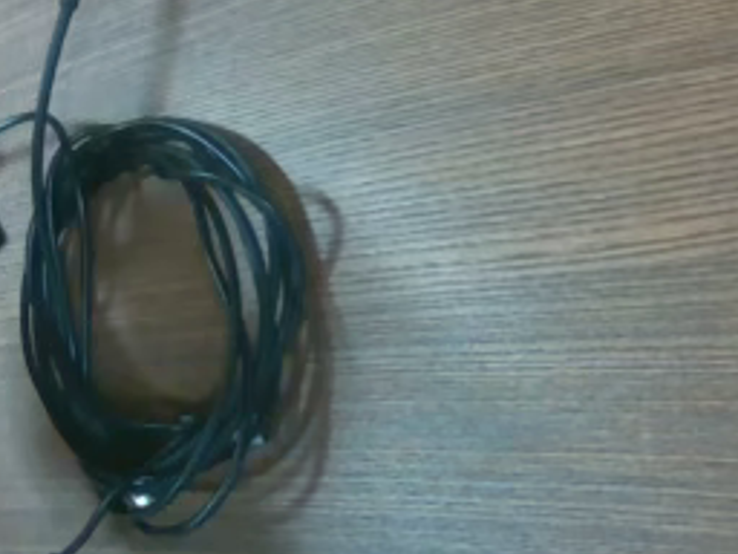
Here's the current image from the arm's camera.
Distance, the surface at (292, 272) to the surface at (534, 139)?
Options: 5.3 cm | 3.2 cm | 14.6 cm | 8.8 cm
8.8 cm
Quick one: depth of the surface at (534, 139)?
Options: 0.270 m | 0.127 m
0.270 m
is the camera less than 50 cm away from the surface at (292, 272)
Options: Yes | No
Yes
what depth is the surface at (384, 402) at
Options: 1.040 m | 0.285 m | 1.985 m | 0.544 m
0.285 m
